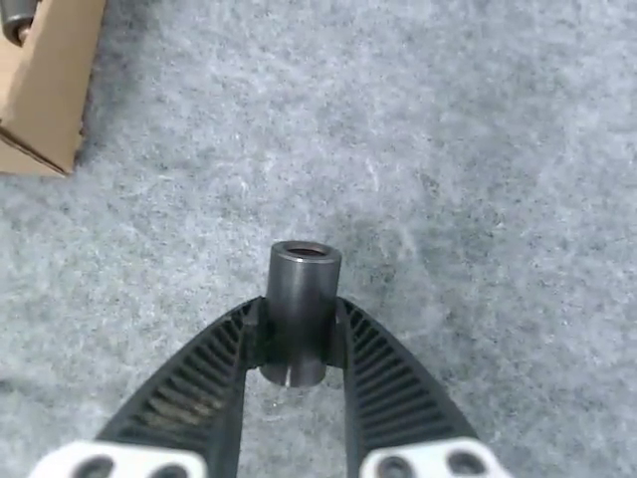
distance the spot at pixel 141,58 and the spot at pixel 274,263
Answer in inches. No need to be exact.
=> Somewhere around 4 in.
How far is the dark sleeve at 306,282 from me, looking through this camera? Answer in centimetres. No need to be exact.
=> Estimated at 12 cm.
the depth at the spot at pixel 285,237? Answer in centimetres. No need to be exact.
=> I'd estimate 17 cm.
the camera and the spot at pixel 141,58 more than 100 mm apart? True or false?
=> true
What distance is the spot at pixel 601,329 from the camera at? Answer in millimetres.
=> It's roughly 161 mm from the lens.
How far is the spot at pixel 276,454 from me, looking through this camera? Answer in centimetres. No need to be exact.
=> Roughly 15 cm from the viewpoint.
